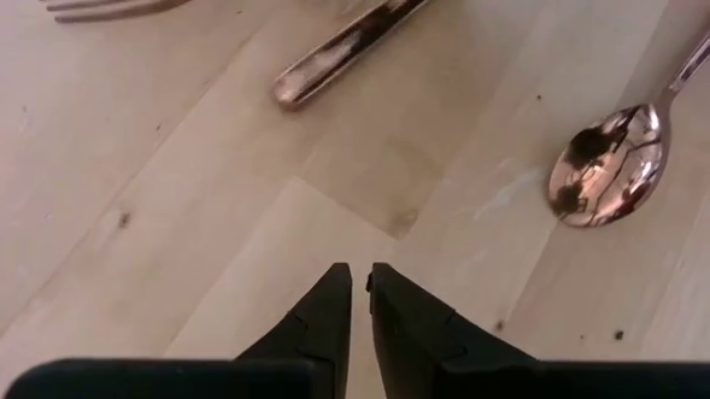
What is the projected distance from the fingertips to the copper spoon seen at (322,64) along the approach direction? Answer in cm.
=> 6.9 cm.
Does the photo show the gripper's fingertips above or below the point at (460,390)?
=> Above.
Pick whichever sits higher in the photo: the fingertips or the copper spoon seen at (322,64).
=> The copper spoon seen at (322,64).
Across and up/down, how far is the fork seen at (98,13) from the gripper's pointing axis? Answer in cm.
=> Left: 10.1 cm; up: 7.9 cm.
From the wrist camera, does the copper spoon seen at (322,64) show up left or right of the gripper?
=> Left.
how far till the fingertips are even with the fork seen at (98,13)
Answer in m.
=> 0.074 m.
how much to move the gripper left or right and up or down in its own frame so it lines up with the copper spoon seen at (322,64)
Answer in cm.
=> Left: 1.2 cm; up: 5.9 cm.
